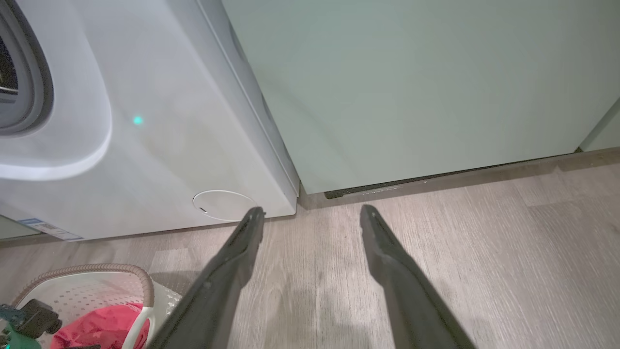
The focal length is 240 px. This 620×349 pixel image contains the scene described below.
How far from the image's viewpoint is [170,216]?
45.4cm

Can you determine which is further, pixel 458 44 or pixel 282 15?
pixel 458 44

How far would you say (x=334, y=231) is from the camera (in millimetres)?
441

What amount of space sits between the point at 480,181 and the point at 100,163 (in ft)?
2.054

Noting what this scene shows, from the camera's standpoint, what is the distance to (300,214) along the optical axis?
0.482 metres

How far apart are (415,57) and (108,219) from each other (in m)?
0.602

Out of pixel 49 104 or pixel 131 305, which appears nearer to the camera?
pixel 49 104

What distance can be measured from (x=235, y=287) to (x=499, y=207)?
0.482m

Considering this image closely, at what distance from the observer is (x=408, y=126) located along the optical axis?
282mm

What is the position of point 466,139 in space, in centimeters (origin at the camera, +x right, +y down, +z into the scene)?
(20.5, -4.5, 30.5)

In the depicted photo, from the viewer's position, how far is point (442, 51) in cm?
21.0

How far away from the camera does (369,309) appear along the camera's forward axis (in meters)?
0.352

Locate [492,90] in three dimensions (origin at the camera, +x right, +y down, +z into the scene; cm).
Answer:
(19.5, -8.9, 24.4)

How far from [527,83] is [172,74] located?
0.357m

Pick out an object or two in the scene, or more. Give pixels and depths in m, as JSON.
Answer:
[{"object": "washing machine", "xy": [160, 145], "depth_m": 0.292}, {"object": "wood-look floor", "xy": [484, 252], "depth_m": 0.364}, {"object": "pale green cabinet", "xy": [411, 87], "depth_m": 0.239}]

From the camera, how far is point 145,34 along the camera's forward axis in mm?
186

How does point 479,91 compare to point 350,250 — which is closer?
point 479,91

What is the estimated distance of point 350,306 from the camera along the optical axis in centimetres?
36.0
